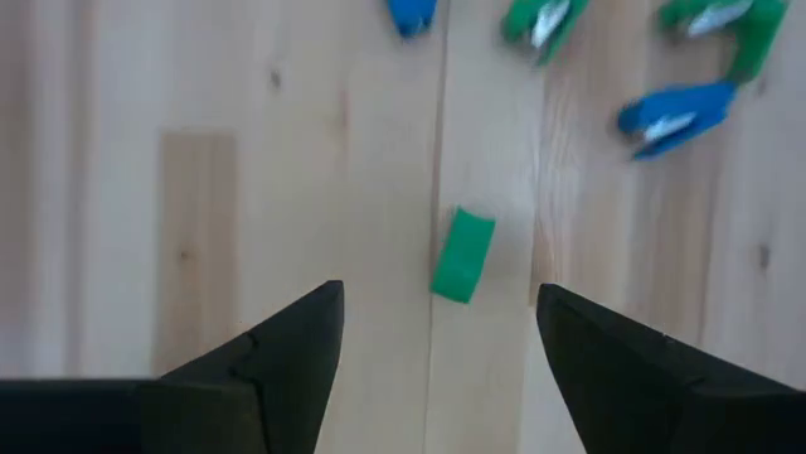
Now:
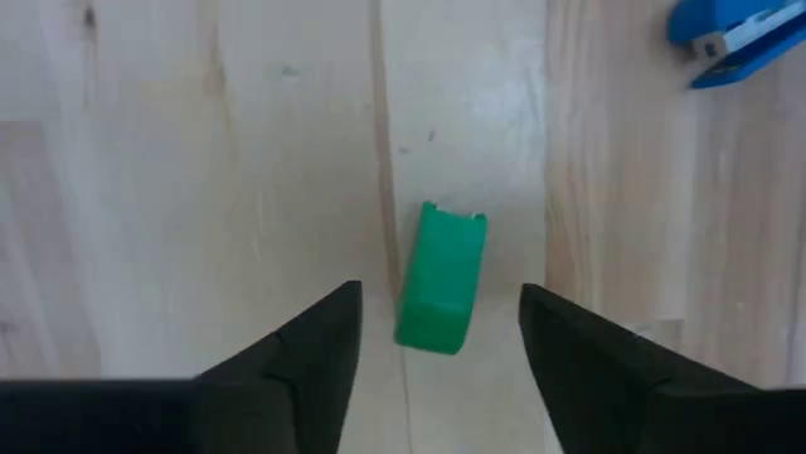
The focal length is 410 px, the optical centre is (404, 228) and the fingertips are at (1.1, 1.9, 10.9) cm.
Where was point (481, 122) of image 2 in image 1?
[499, 165]
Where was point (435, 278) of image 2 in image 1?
[459, 250]
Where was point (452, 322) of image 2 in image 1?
[466, 283]
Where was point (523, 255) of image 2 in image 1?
[517, 248]
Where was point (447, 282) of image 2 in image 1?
[466, 257]
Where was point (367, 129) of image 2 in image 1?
[427, 161]
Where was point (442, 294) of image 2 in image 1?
[462, 264]
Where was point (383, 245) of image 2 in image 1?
[428, 232]
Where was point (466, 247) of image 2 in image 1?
[481, 237]
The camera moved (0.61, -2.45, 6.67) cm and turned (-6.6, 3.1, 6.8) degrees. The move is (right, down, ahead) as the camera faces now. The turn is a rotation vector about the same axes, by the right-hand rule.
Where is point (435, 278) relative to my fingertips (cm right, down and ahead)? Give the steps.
Match in image 1: (459, 250)
Lens distortion: small
Corrected for the turn = (459, 250) rotated by (6.6, -3.1, -6.8) degrees = (436, 197)
Shift in y = 197 - 278 = -81 px
Pixels from centre = 197 - 228 = -31 px
Depth = (focal length · move down - pixels from centre · move ahead) / shift = (410 · (-2.45) - (-31) · 6.67) / (-81) = (-1004.5 - (-206.77)) / (-81) = -797.73 / (-81) = 9.8 cm
Right of the camera = (x - centre x) · depth / focal length = (435 - 404) · 9.8 / 410 = 0.7 cm
Down from the camera = (y - centre y) · depth / focal length = (278 - 228) · 9.8 / 410 = 1.2 cm
From the fingertips = (right, down, depth) - fingertips = (0.7, 1.2, 9.8) - (1.1, 1.9, 10.9) = (-0.4, -0.7, -1.1) cm
Would closing now pinch that exact spot? maybe
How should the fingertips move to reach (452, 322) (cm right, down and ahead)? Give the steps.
Match in image 1: (466, 283)
Lens distortion: small
Corrected for the turn = (466, 283) rotated by (6.6, -3.1, -6.8) degrees = (446, 229)
Shift in y = 229 - 322 = -93 px
Pixels from centre = 229 - 228 = 1 px
Depth = (focal length · move down - pixels from centre · move ahead) / shift = (410 · (-2.45) - 1 · 6.67) / (-93) = (-1004.5 - 6.67) / (-93) = -1011.17 / (-93) = 10.9 cm
Right of the camera = (x - centre x) · depth / focal length = (452 - 404) · 10.9 / 410 = 1.3 cm
Down from the camera = (y - centre y) · depth / focal length = (322 - 228) · 10.9 / 410 = 2.5 cm
From the fingertips = (right, down, depth) - fingertips = (1.3, 2.5, 10.9) - (1.1, 1.9, 10.9) = (0.2, 0.6, 0.0) cm
Would closing now pinch that exact spot? yes
